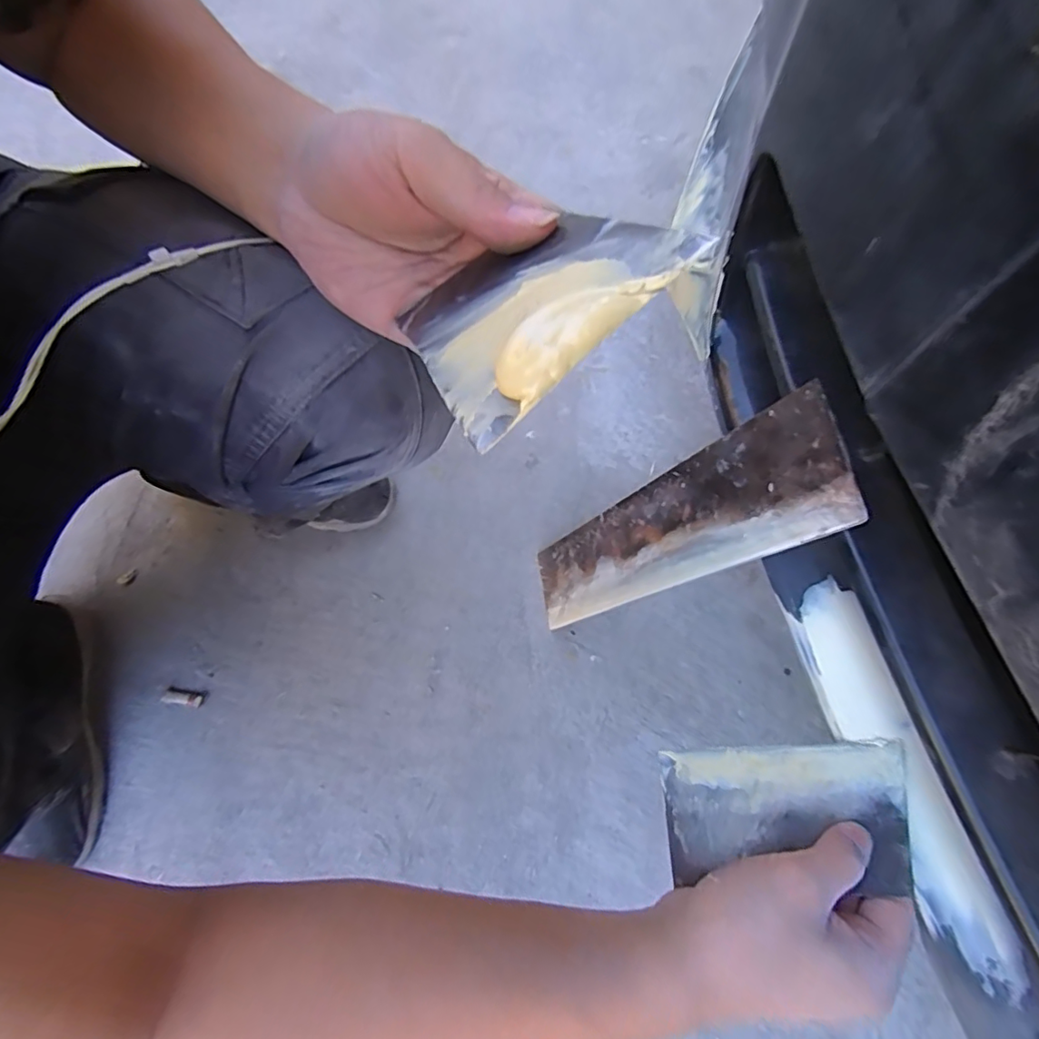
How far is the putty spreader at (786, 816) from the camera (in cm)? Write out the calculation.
Endpoints: (667, 830), (908, 819)
Real span ~ 13.9 cm
Span in the image = sqrt((908 - 667)**2 + (830 - 819)**2) = 241 px
Focal length ~ 540 px
Distance = focal length * real span / span in the image = 540 * 13.9 / 241 = 31.1 cm
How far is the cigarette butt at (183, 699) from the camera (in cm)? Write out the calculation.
Endpoints: (161, 694), (205, 700)
Real span ~ 4.6 cm
Span in the image = sqrt((205 - 161)**2 + (700 - 694)**2) = 44 px
Distance = focal length * real span / span in the image = 540 * 4.6 / 44 = 56.5 cm
